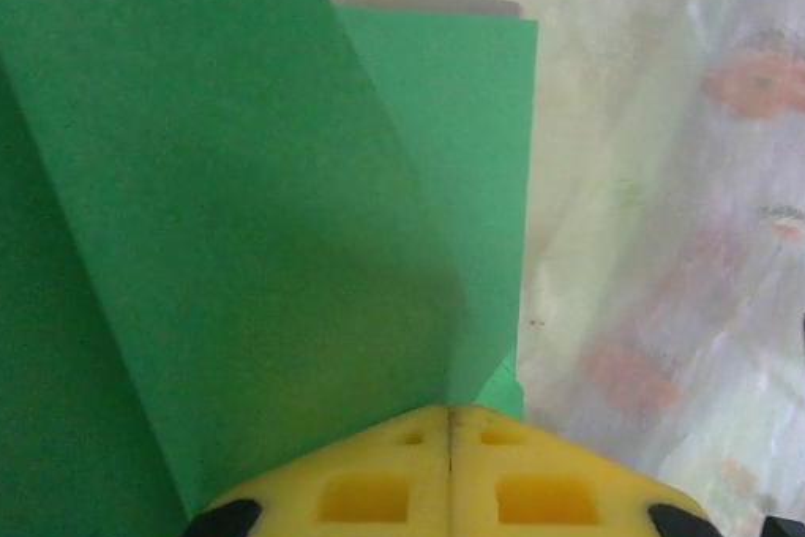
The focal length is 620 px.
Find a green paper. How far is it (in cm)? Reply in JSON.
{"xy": [259, 232], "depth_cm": 6.7}
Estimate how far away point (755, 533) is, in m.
0.303
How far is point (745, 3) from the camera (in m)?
0.167
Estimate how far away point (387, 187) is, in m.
0.079
